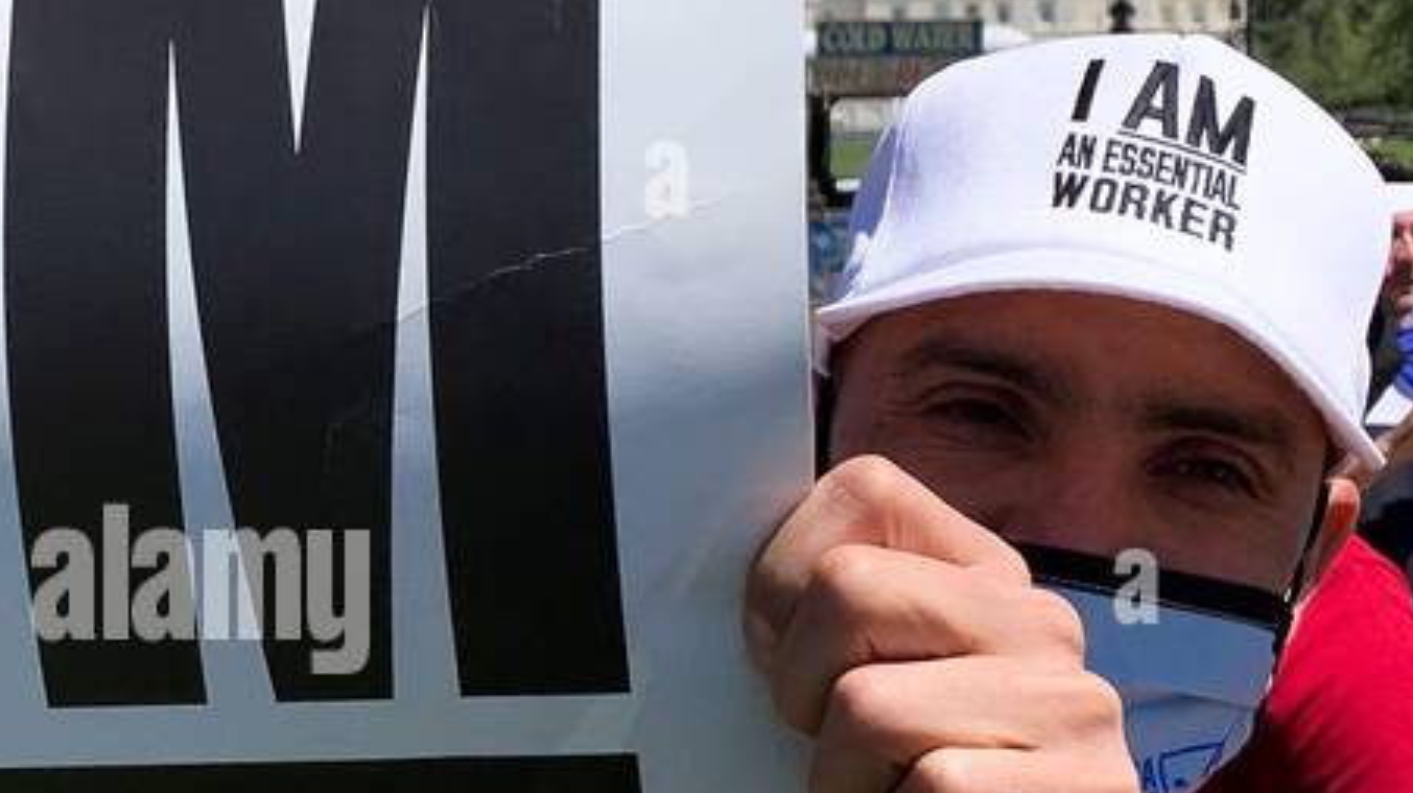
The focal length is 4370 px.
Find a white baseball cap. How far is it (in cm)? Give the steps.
Location: (1132, 205)
Edges: (866, 164), (1383, 246)
Size in the image = √((1383 − 866)² + (246 − 164)²) = 523 px
Real size ≈ 18.3 cm
Distance = focal length × real size ÷ size in the image = 4370 × 18.3 ÷ 523 = 152.9 cm
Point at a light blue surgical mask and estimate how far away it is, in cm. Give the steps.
Location: (1173, 669)
Edges: (1132, 565), (1214, 769)
Size in the image = √((1214 − 1132)² + (769 − 565)²) = 220 px
Real size ≈ 7.6 cm
Distance = focal length × real size ÷ size in the image = 4370 × 7.6 ÷ 220 = 151.0 cm
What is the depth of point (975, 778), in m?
1.224
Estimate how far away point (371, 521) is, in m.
1.247
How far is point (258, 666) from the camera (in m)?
1.258
